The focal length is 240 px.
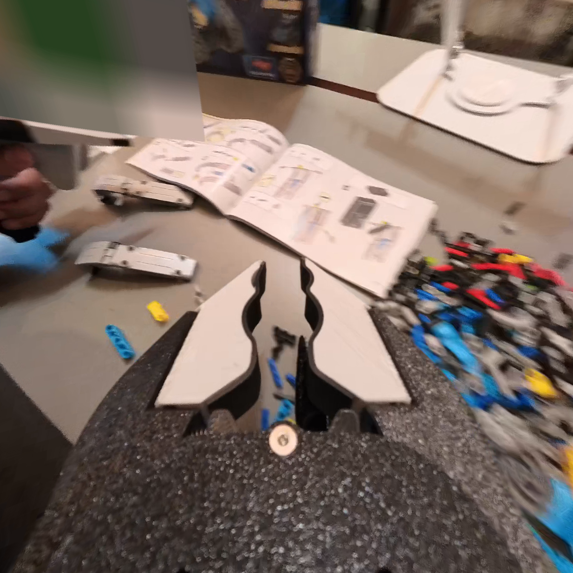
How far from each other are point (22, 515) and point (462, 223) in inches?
16.34

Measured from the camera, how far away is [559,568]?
12.4 centimetres

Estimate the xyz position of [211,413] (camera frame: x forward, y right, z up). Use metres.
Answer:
(0.063, -0.020, -0.033)

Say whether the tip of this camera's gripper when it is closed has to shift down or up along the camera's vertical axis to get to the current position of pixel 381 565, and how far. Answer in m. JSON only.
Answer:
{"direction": "down", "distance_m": 0.058}

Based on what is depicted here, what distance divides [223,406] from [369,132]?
35.8 cm

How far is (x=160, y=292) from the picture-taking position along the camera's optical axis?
0.780 feet

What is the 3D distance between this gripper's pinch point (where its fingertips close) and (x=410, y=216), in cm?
17.0

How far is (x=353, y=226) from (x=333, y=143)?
0.444ft

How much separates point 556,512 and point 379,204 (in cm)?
25.3

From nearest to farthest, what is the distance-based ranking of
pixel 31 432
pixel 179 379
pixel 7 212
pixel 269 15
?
pixel 179 379
pixel 31 432
pixel 7 212
pixel 269 15

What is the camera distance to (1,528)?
0.152m

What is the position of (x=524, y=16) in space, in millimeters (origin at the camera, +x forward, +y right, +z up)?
(1676, 1660, 1884)

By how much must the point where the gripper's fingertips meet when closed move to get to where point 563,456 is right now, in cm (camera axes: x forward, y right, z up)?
(0.1, 17.8, -12.4)

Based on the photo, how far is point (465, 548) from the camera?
1.50 inches

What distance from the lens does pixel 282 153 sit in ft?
0.984

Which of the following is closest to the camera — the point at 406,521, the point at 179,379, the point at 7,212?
the point at 406,521

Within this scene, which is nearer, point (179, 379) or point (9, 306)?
point (179, 379)

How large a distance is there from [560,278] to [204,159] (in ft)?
1.227

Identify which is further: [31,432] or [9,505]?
[31,432]

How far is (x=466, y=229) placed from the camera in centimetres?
23.9

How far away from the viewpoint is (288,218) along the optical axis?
9.77 inches

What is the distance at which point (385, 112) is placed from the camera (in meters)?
0.323

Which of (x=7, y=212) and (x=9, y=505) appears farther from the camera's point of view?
(x=7, y=212)

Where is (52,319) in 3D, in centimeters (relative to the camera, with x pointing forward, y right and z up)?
(23.4, -22.9, -3.2)

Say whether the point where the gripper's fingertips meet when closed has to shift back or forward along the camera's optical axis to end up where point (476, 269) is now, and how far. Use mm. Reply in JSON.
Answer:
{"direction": "forward", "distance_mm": 65}

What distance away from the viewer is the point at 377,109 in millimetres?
327

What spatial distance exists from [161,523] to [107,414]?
0.031 meters
